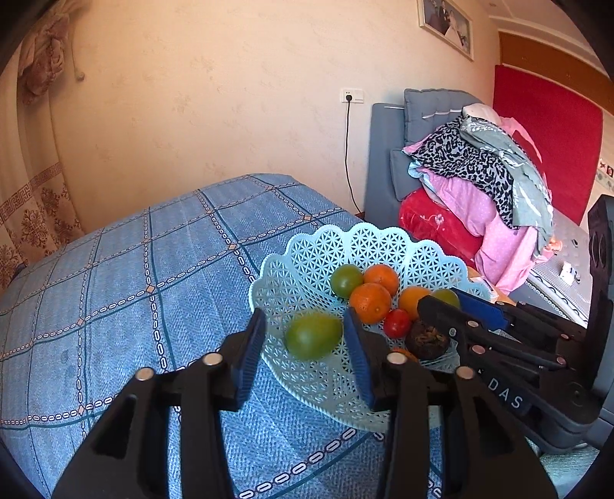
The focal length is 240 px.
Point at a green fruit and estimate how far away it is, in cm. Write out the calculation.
Pixel: (346, 278)
Endpoints: (334, 292), (357, 267)
Size in the image = √((357 − 334)² + (292 − 267)²) = 34 px
Actual size ≈ 3.3 cm
Depth = focal length × actual size ÷ size in the image = 240 × 3.3 ÷ 34 = 23.3 cm
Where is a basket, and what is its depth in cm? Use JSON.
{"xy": [291, 285], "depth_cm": 21.8}
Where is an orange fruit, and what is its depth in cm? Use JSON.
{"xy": [372, 300], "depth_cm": 19.4}
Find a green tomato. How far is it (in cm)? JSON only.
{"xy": [446, 295], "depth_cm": 14.3}
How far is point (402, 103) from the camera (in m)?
1.31
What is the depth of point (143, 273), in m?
0.27
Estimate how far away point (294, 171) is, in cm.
124.4
